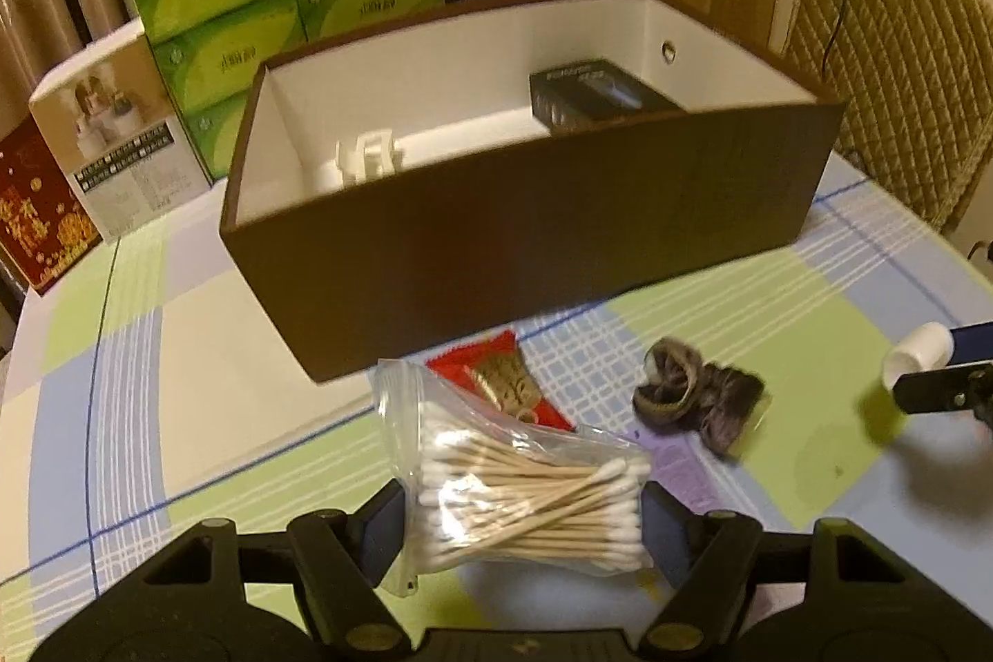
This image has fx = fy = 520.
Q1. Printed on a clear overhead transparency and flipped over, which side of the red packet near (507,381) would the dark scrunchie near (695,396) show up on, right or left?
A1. left

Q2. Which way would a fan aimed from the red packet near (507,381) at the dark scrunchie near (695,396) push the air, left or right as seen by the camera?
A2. right

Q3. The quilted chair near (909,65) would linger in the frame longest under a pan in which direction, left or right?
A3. right

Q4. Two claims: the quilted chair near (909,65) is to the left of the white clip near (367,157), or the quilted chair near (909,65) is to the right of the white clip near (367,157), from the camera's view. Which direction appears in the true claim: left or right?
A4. right

